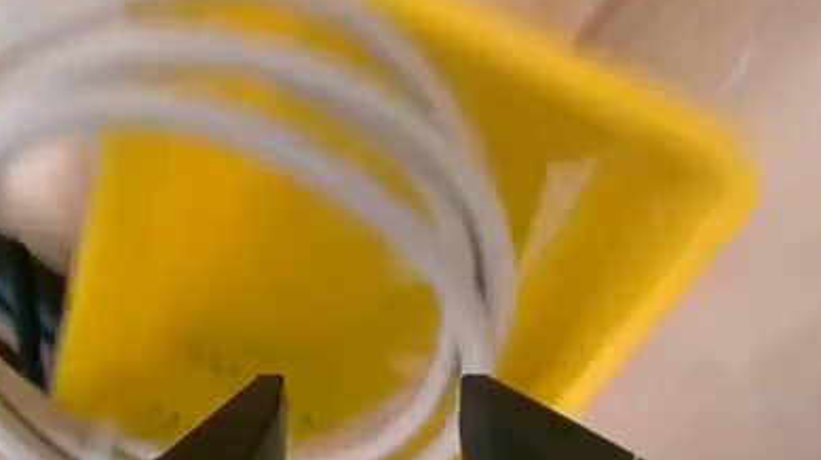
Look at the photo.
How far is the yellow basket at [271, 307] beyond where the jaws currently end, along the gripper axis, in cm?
12.1
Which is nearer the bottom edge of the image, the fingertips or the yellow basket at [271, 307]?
the fingertips
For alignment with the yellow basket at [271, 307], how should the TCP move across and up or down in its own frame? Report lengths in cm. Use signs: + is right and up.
-2.6, -3.0
